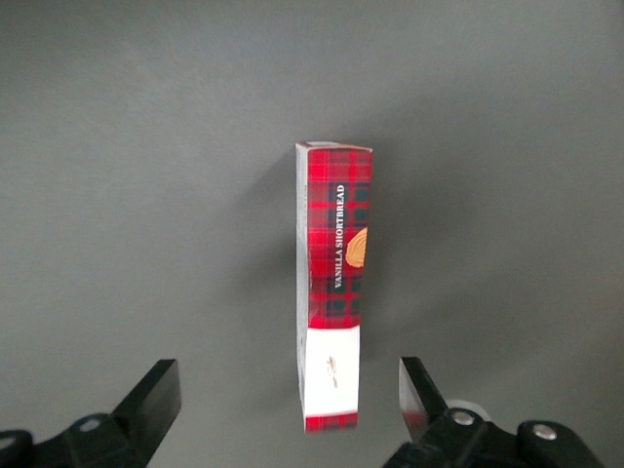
The fingertips would come level with the red cookie box at pixel column 332, row 283 after a forward move of 3.7 inches.
To center on the red cookie box at pixel column 332, row 283, the arm must translate right.
